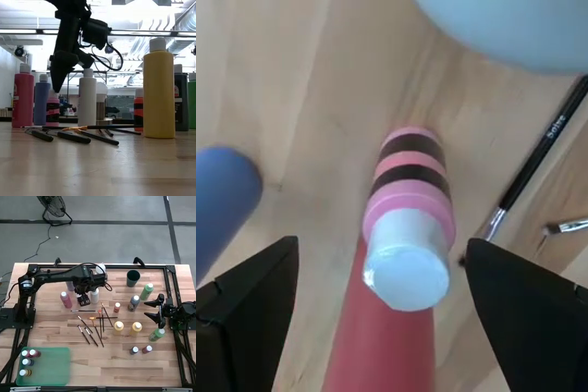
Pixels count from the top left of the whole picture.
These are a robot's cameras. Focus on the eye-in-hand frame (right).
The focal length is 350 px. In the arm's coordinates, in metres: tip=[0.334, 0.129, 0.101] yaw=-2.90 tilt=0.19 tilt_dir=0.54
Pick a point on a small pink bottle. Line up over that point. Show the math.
Small pink bottle: pixel (406, 218)
Going straight down, the gripper lands at: (384, 260)
Gap right in the image ≈ 0.006 m
Gap up in the image ≈ 0.011 m
Image right, in the arm's axes = (cos(yaw), sin(yaw)) = (cos(-2.90), sin(-2.90)) = (-0.971, -0.239)
Image up, in the arm's axes = (-sin(yaw), cos(yaw)) = (0.239, -0.971)
Move = gap right × image right + gap up × image up = 0.006 × (-0.971, -0.239) + 0.011 × (0.239, -0.971) = (-0.003, -0.012) m
New position = tip + move = (0.334, 0.129) + (-0.003, -0.012) = (0.331, 0.117) m
Distance to move = √((-0.003)² + (-0.012)²) = 0.012 m
Lined up already (within 0.02 m)? 0.012 < 0.02, so yes
